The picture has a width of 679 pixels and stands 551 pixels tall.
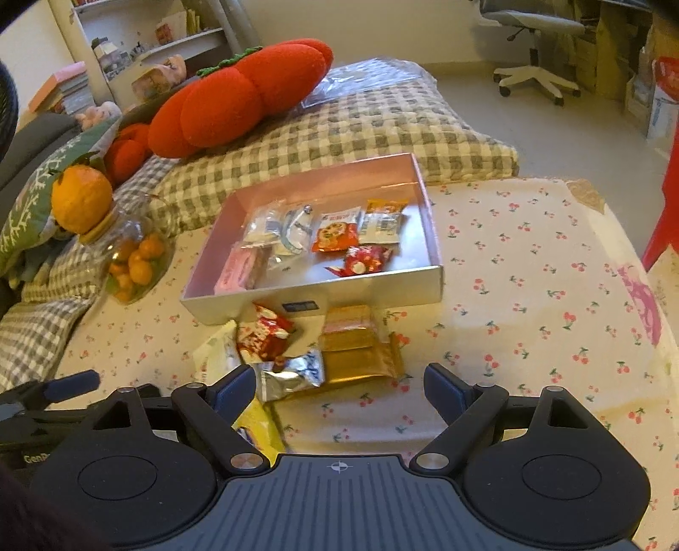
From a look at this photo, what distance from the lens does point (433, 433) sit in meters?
0.201

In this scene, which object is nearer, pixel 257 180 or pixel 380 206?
pixel 380 206

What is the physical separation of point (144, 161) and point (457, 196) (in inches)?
30.17

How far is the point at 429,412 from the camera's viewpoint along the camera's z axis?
21.2 cm

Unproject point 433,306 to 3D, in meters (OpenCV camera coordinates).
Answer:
(0.081, 0.012, 0.268)

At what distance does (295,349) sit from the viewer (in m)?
0.276

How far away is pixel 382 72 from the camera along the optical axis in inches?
21.87

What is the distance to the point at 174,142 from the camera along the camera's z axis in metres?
0.416

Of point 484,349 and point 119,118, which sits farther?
point 119,118

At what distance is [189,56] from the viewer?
3.812 ft

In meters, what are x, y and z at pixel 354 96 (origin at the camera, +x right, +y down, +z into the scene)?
(0.024, -0.344, 0.481)

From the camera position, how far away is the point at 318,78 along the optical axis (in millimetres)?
423

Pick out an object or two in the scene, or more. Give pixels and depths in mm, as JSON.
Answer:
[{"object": "red packet", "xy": [265, 333], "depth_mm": 256}, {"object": "open silver box", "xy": [314, 293], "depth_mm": 267}, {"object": "red tomato cushion", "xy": [238, 98], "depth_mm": 371}, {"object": "silver packet", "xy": [293, 375], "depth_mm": 231}]

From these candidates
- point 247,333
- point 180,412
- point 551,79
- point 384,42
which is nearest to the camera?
point 180,412

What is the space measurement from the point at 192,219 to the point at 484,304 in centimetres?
43.6

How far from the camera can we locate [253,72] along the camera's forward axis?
1.231 feet

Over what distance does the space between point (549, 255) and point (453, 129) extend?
0.215 meters

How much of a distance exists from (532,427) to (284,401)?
213mm
